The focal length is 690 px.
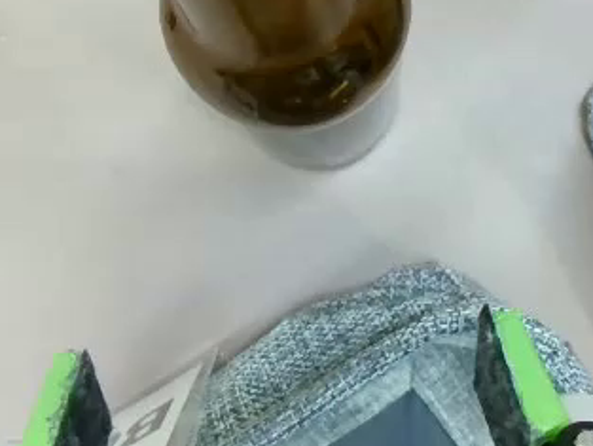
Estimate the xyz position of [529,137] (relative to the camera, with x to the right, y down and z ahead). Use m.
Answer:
(0.085, -0.030, 0.238)

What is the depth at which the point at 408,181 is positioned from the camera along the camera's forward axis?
24.3cm

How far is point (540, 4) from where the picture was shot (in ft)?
0.78

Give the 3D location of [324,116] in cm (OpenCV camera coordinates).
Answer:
(0.6, -2.4, 15.1)

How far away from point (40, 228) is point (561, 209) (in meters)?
0.20

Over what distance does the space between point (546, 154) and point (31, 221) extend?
7.78 inches

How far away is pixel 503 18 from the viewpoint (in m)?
0.24

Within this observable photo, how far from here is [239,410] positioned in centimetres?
17.8

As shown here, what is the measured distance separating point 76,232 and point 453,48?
158 mm

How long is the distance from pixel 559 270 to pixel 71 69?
20.1 cm

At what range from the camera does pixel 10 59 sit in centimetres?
25.8

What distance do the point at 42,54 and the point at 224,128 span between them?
83 millimetres

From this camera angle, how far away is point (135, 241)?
0.25m

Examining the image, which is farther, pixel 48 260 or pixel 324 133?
pixel 48 260

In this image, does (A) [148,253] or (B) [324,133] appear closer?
(B) [324,133]

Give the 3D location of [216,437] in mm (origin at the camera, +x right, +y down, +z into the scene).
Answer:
(-20, 56, 173)

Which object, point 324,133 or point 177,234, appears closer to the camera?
point 324,133

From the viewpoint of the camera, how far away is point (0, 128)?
258mm

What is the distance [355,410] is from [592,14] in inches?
6.68

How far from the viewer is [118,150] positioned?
25.3cm

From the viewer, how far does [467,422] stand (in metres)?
0.23
